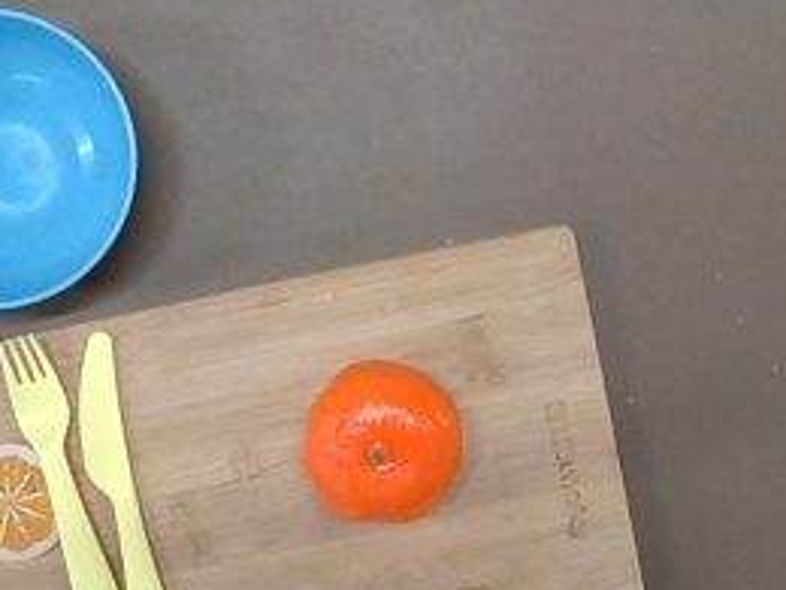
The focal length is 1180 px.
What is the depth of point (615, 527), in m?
0.572
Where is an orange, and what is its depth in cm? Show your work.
Pixel: (388, 428)
Edges: (383, 361), (383, 518)
Size in pixels = 518 - 361 = 157 px
Real size ≈ 7.0 cm
Depth = focal length · real size / size in pixels = 1180 · 7.0 / 157 = 52.6 cm
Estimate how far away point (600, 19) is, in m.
0.577
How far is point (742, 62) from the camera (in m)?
0.579
